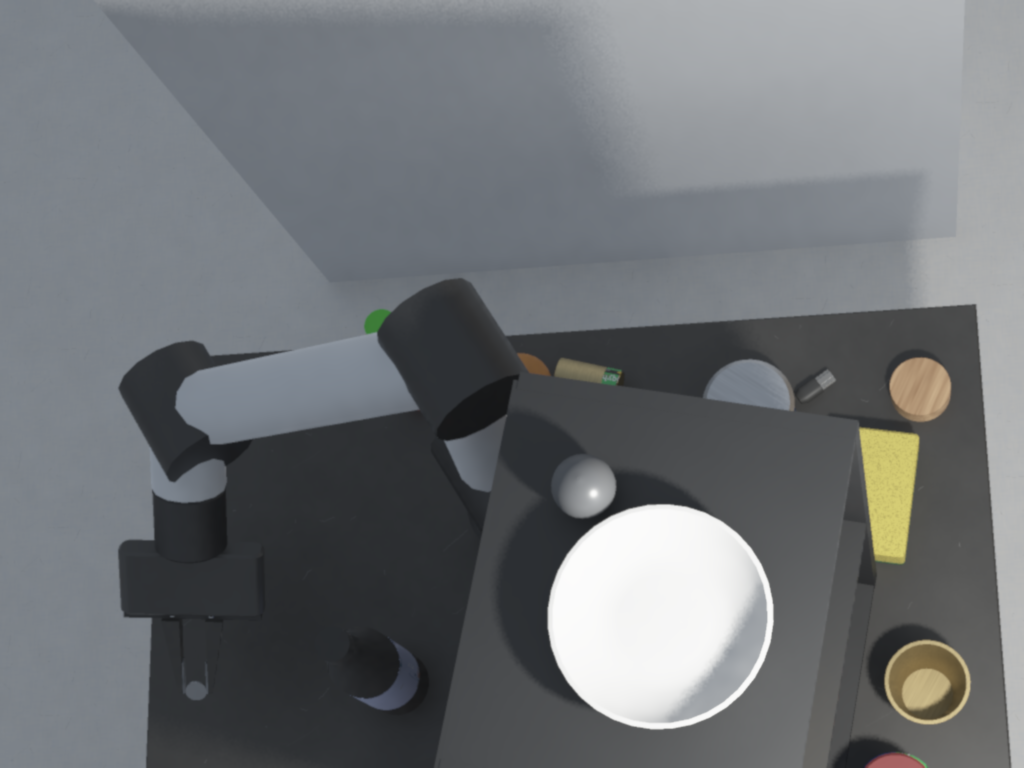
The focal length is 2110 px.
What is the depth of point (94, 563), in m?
2.76
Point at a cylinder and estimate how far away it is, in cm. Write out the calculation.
Position in the image: (920, 389)
Endpoints: (920, 358), (920, 421)
Span in the image = 421 - 358 = 63 px
Real span: about 5.9 cm
Depth = focal length * real span / span in the image = 2110 * 5.9 / 63 = 197.6 cm
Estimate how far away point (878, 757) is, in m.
1.76
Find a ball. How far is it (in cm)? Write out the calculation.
Position in the image: (583, 486)
Endpoints: (551, 486), (615, 486)
Span in the image = 615 - 551 = 64 px
Real span: about 4.2 cm
Depth = focal length * real span / span in the image = 2110 * 4.2 / 64 = 138.5 cm
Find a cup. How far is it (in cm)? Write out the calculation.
Position in the image: (927, 682)
Endpoints: (885, 682), (969, 682)
Span in the image = 969 - 885 = 84 px
Real span: about 7.1 cm
Depth = focal length * real span / span in the image = 2110 * 7.1 / 84 = 178.3 cm
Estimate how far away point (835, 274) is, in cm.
268.3
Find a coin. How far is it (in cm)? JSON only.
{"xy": [196, 690], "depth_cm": 191.2}
